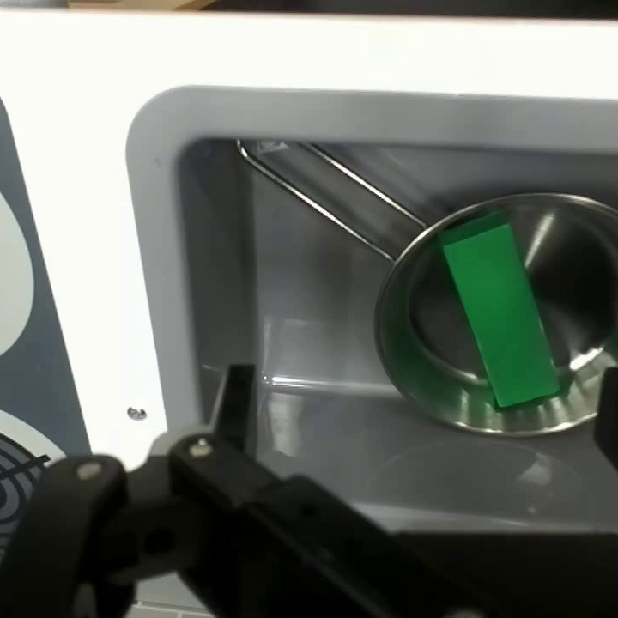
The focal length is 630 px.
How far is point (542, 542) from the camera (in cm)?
9.5
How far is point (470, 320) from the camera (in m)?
0.275
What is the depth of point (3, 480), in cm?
29.2
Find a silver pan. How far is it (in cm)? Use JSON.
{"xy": [584, 283], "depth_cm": 27.1}
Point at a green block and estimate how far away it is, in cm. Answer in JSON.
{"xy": [501, 313], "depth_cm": 27.1}
